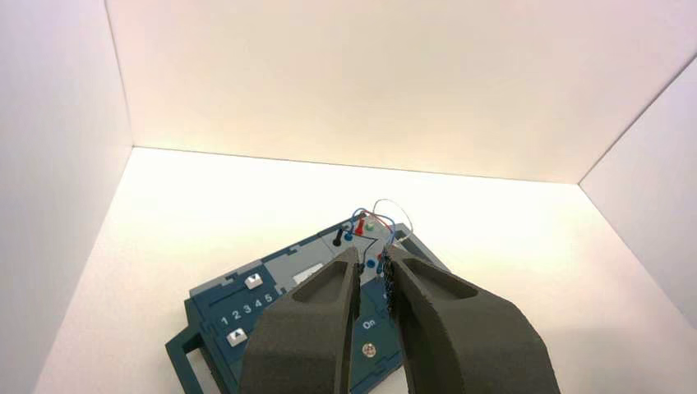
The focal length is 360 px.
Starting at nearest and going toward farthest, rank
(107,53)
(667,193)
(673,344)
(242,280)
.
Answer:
(242,280)
(107,53)
(673,344)
(667,193)

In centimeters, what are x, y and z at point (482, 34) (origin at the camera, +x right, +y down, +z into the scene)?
(24.9, -30.2, 65.2)

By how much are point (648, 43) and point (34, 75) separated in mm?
1021

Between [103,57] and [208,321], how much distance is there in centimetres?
44.2

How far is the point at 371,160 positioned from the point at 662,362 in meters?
0.67

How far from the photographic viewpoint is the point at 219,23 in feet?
1.89

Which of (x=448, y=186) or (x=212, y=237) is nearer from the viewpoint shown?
(x=212, y=237)

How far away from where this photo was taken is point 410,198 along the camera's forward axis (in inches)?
31.66

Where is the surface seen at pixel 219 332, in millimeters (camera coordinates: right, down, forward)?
(-151, 160, 420)

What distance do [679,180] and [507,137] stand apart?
0.36 metres

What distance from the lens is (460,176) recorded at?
0.91 meters

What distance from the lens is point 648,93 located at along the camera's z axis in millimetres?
807

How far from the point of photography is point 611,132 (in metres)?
0.88

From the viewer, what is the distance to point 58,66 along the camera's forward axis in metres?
0.43

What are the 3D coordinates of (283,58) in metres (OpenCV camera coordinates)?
(-0.113, -0.249, 0.633)

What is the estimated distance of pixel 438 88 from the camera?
2.362 feet

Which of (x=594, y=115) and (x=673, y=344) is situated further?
(x=594, y=115)

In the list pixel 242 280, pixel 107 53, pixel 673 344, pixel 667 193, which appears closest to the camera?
pixel 242 280

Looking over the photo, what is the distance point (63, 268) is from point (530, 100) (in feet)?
2.92

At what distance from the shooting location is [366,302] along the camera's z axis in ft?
1.61

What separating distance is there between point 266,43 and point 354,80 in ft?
0.57

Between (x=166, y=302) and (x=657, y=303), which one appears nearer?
(x=166, y=302)

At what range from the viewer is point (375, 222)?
0.60 metres
